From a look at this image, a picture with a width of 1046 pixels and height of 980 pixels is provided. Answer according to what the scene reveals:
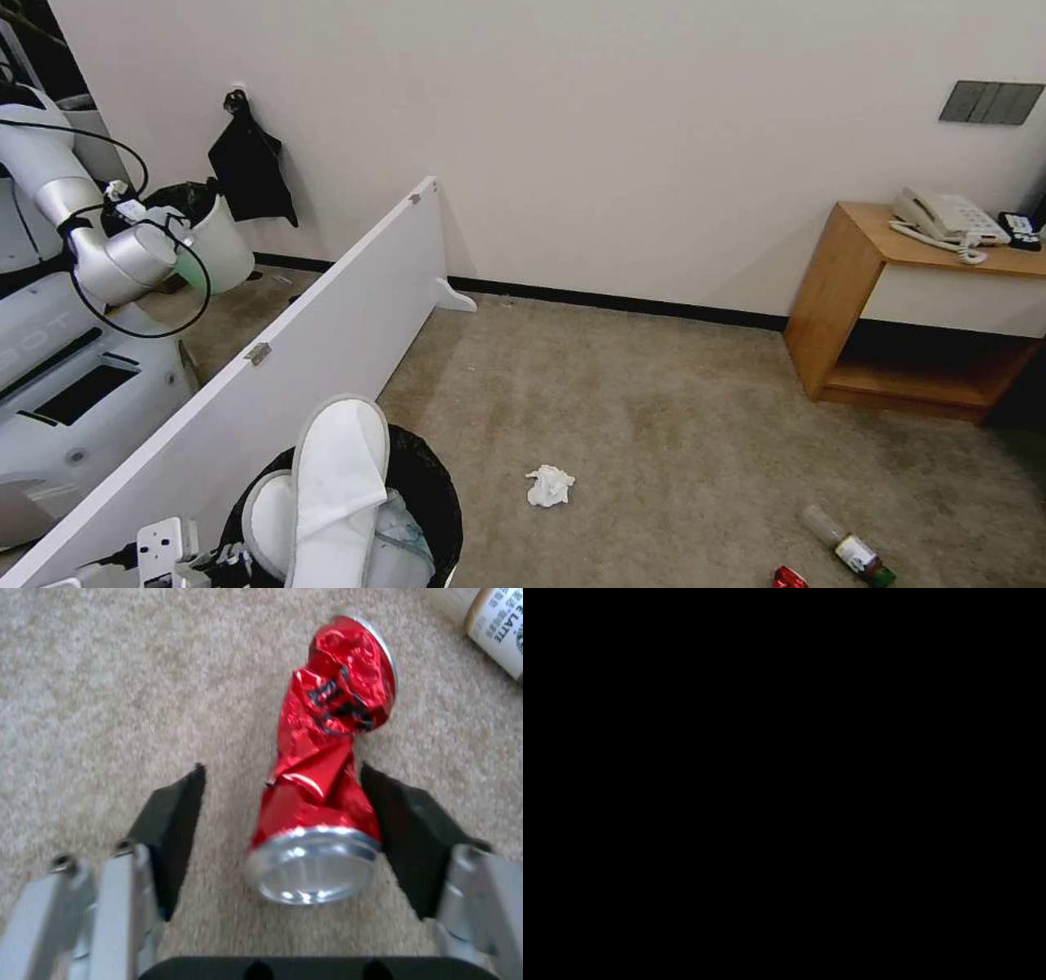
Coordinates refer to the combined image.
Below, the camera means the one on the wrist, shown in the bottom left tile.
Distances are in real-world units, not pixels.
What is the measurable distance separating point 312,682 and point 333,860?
6.8 centimetres

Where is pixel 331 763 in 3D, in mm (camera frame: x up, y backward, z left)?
(6, -108, -28)

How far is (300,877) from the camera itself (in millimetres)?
99

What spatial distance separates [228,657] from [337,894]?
14.6 centimetres

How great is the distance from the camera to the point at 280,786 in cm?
10.9

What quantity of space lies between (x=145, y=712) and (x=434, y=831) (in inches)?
6.40

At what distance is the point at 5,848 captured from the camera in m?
0.131

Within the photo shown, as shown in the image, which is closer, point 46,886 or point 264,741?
point 46,886

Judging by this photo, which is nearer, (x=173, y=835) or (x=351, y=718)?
(x=173, y=835)

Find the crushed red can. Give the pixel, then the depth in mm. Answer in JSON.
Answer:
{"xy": [321, 767], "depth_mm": 107}

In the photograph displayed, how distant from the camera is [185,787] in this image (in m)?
0.108

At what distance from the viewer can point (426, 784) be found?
0.536ft

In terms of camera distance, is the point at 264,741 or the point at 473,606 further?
the point at 473,606

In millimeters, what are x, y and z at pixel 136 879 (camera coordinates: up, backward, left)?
(-20, -73, 35)

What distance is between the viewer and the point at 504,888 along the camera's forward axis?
0.219ft

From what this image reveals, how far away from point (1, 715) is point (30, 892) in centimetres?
14.8

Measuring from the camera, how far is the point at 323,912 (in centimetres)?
13.0

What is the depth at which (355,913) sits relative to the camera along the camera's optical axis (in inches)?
5.17
